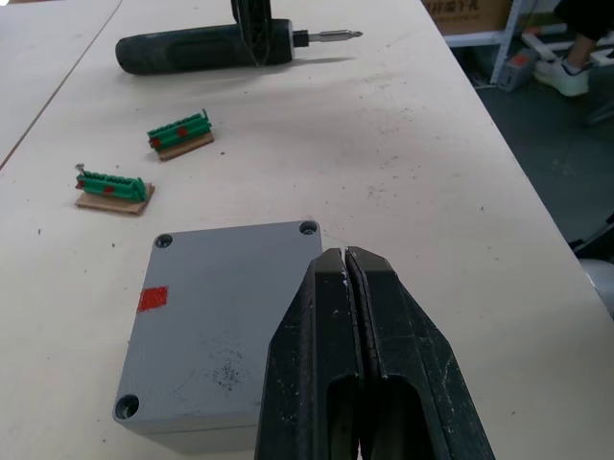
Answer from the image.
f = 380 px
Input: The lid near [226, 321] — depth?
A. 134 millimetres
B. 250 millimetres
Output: A. 134 millimetres
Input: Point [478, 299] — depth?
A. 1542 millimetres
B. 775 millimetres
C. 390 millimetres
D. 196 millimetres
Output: D. 196 millimetres
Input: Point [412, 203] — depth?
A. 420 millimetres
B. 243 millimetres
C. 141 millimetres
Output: B. 243 millimetres
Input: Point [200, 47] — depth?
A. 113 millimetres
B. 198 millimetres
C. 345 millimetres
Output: C. 345 millimetres
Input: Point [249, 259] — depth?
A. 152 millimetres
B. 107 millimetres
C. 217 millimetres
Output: A. 152 millimetres
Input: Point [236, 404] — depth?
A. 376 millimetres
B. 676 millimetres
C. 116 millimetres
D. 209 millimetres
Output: C. 116 millimetres
